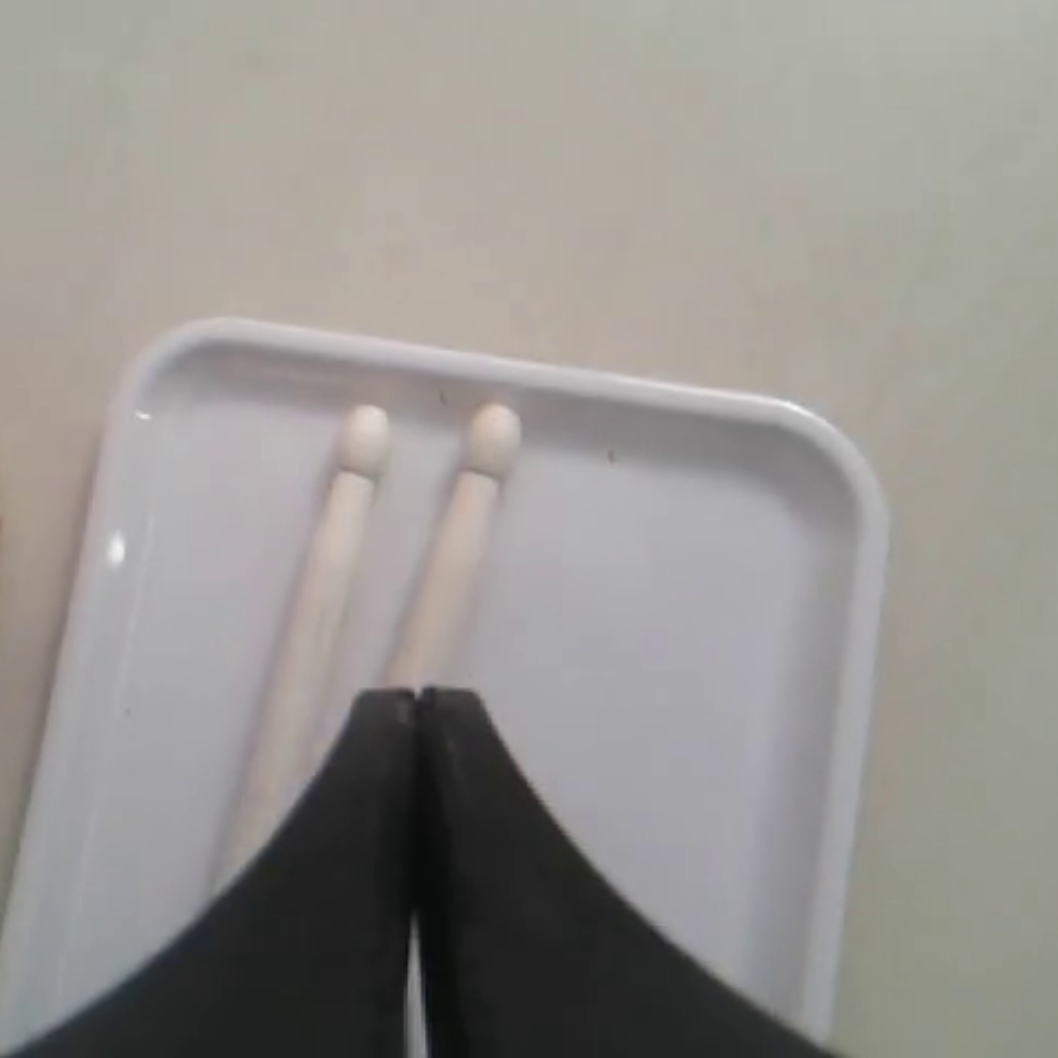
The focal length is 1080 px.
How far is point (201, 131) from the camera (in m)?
0.296
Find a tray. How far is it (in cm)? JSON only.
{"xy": [706, 620], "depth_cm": 26.6}
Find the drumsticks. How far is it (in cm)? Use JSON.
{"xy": [468, 516], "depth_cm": 27.6}
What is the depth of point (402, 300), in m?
0.284
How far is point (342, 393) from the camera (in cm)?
28.2
